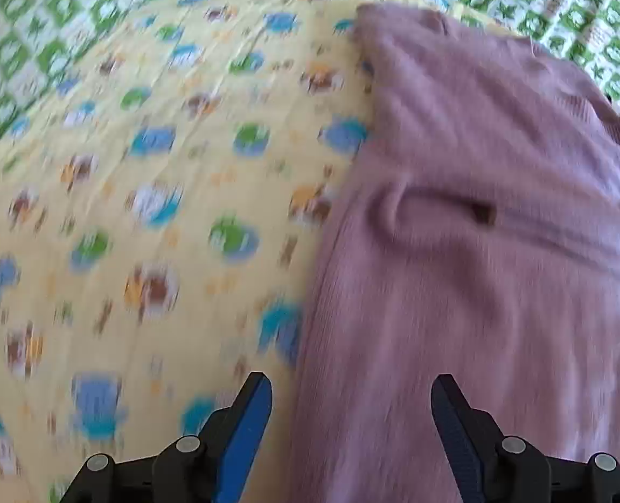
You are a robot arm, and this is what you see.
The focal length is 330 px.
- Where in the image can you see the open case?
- not in view
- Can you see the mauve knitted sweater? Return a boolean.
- true
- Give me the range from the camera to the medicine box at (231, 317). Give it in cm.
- no medicine box in this image
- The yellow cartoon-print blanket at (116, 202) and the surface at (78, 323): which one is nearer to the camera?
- the surface at (78, 323)
